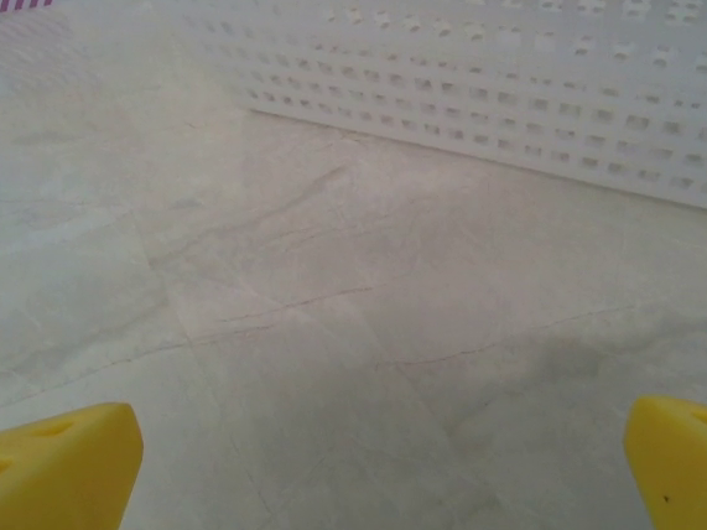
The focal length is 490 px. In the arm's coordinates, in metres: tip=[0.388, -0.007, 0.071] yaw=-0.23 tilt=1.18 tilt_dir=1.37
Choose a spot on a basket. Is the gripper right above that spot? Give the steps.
Basket: at (503, 81)
Where the gripper would land: (399, 503)
Error right in the image ≈ 0.045 m
Error up in the image ≈ 0.120 m
Image right, in the arm's axes = (cos(yaw), sin(yaw)) = (cos(-0.23), sin(-0.23)) = (0.974, -0.228)
Image up, in the arm's axes = (-sin(yaw), cos(yaw)) = (0.228, 0.974)
Move = error right × image right + error up × image up = 0.045 × (0.974, -0.228) + 0.120 × (0.228, 0.974) = (0.071, 0.107) m
New position = tip + move = (0.388, -0.007) + (0.071, 0.107) = (0.459, 0.100) m
Distance to move = √(0.071² + 0.107²) = 0.128 m
Lined up (within 0.02 m)? 0.128 ≥ 0.02, so no
